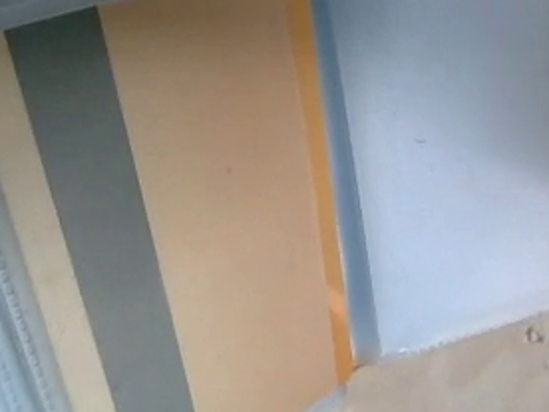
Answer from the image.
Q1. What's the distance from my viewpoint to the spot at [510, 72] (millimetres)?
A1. 147 millimetres.

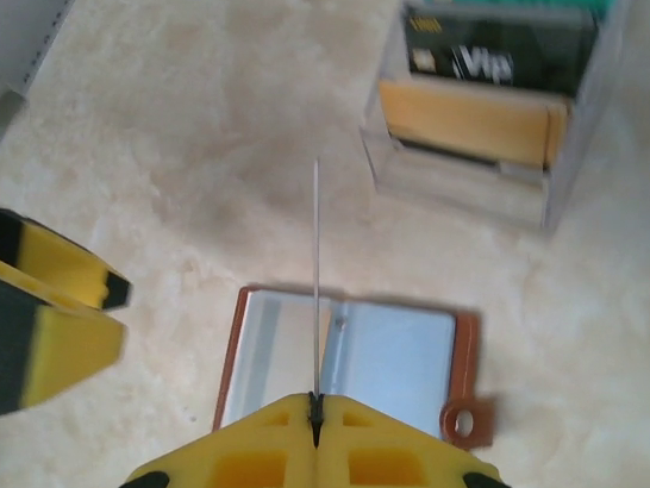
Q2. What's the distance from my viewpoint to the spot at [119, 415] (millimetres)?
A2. 350 millimetres.

